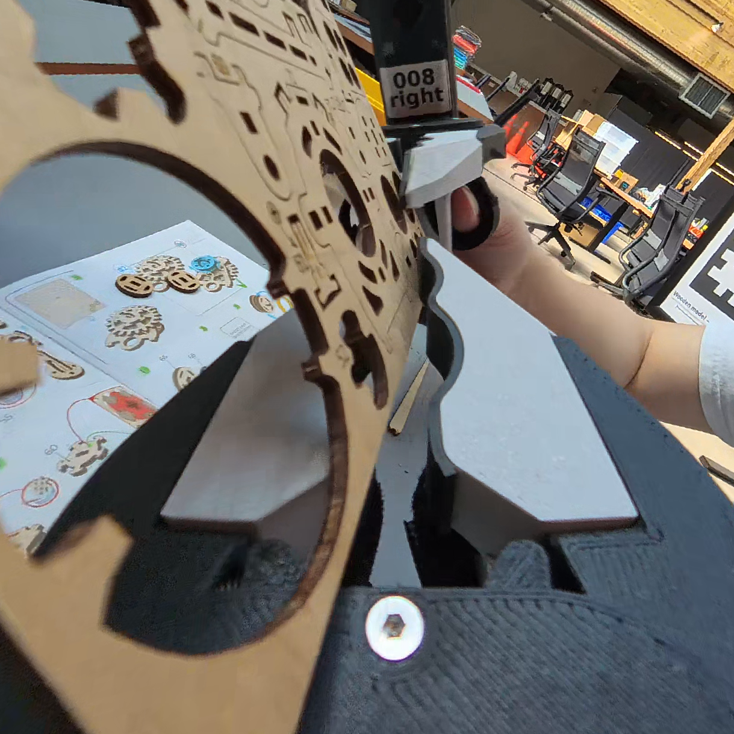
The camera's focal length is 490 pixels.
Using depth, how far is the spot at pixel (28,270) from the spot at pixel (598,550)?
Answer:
~29.2 cm
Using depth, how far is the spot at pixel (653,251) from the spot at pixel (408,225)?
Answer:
~314.9 cm
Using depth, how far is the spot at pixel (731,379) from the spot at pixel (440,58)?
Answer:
~34.1 cm
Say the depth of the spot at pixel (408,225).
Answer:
That's 14.1 cm.
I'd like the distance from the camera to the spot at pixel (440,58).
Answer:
Somewhere near 24.3 cm.
